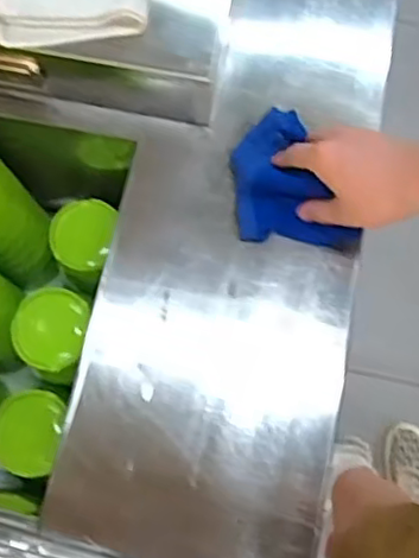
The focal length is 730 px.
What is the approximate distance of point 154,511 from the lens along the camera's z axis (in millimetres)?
657

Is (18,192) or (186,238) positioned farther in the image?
(18,192)

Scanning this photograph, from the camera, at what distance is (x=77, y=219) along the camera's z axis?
0.887m

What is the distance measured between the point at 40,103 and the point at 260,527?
1.534ft

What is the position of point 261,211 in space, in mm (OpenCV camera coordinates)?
(50, -65, 704)

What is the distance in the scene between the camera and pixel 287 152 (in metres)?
0.681

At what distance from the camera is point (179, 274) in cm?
72.6

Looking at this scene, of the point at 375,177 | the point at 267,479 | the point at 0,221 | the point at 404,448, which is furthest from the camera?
the point at 404,448

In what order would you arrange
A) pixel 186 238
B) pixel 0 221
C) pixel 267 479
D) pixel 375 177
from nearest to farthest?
pixel 375 177 < pixel 267 479 < pixel 186 238 < pixel 0 221

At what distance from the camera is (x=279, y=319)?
725mm

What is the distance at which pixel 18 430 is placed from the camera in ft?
2.778

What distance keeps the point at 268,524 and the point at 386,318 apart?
0.830 meters

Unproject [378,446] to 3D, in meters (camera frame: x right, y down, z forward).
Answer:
(0.304, 0.298, 1.398)

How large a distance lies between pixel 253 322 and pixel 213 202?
126 mm

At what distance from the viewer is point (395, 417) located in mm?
1502

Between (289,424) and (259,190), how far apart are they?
0.707 ft

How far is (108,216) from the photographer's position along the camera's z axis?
2.951 feet

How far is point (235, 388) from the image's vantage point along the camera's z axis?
0.707m

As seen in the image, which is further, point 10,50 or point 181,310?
point 181,310

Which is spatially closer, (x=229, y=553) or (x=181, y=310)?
(x=229, y=553)

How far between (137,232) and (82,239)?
18.6 centimetres

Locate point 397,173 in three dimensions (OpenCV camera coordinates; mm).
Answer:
(151, -85, 591)

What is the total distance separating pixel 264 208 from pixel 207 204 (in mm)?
67
